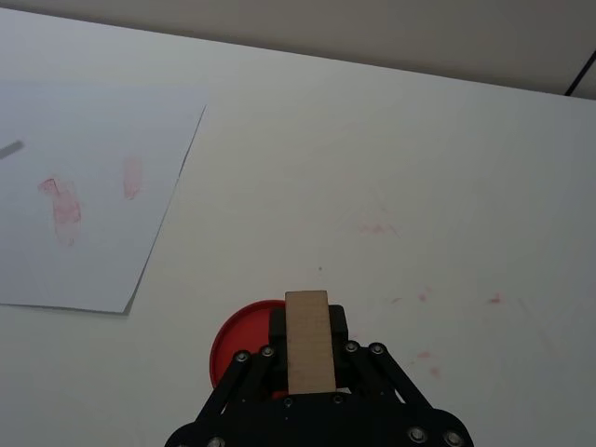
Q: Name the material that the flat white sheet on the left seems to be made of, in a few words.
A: Paper
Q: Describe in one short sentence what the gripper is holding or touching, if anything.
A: The gripper is holding a light brown rectangular block that looks wooden.
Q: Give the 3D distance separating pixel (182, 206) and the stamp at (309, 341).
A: About 0.153m.
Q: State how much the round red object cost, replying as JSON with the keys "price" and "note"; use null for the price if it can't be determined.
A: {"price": null, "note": "The price can't be determined from the photo."}
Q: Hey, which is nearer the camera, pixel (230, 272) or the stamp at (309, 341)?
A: The stamp at (309, 341).
